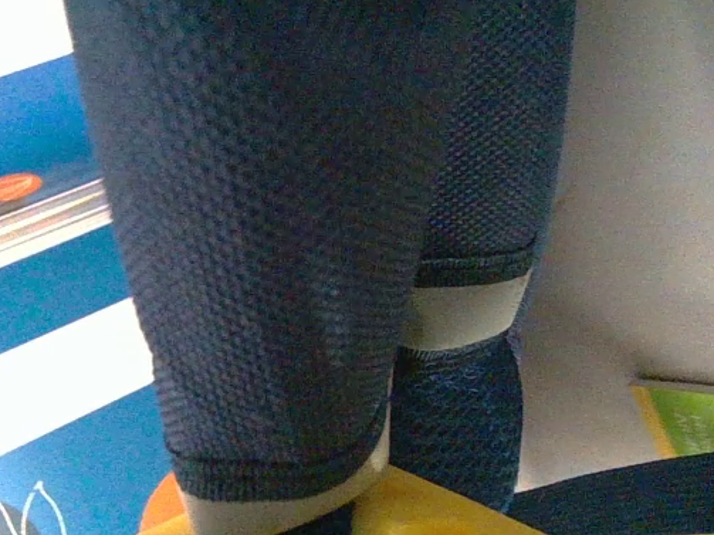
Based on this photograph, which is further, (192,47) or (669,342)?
(669,342)

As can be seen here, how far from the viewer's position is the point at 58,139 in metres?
0.55

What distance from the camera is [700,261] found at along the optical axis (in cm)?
16.4

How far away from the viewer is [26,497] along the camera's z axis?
612 mm

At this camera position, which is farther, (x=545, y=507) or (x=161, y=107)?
(x=545, y=507)

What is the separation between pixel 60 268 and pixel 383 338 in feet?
2.31

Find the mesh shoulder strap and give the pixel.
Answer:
(283,229)

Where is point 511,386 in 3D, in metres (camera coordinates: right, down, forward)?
(0.030, 0.023, 0.108)

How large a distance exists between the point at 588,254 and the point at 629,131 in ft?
0.17

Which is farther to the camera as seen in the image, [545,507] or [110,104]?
[545,507]

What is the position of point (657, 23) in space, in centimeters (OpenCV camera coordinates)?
(7.7, -6.3, 14.7)

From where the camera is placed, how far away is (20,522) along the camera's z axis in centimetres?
60.5

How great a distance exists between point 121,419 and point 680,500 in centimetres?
62.8

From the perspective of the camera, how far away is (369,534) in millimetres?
66

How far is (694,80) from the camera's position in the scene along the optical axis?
5.66 inches

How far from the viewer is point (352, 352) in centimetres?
6.4

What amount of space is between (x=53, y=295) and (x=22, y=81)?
0.30m

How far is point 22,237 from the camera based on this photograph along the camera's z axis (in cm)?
65.2
